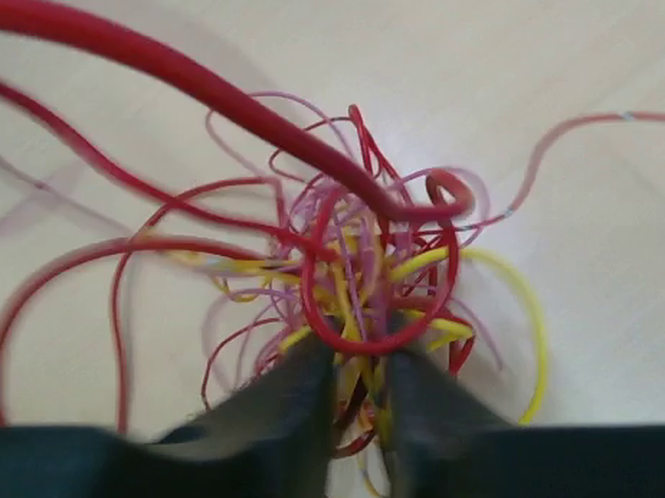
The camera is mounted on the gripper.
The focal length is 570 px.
point (337, 410) depth (from camera):
12.8 centimeters
nearer of point (272, 454) and point (390, 74):
point (272, 454)
farther from camera (point (541, 228) vs point (206, 372)):
point (206, 372)
Distance (point (277, 206), point (337, 410)):
13.9 centimeters
depth reading for point (480, 59):
23.7 centimeters
point (277, 206) depth from viewpoint:
25.3 centimeters
measured distance point (480, 59) to point (206, 372):
17.6 centimeters
